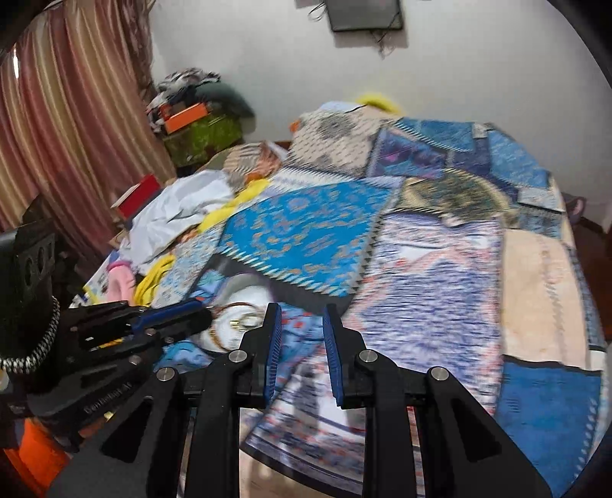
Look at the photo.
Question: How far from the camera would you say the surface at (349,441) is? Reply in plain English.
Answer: I'd say 123 millimetres.

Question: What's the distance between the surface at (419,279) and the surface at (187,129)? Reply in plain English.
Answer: approx 1580 millimetres

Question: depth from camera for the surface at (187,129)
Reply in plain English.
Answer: Looks like 1263 millimetres.

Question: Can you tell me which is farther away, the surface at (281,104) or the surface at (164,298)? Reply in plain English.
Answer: I think the surface at (281,104).

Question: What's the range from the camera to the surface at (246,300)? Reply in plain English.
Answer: Depth: 253 millimetres.

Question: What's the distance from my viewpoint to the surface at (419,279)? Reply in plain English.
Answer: That's 209 millimetres.

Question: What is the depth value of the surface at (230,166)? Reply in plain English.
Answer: It's about 1022 millimetres away.

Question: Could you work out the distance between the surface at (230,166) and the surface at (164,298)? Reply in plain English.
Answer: Roughly 829 millimetres.

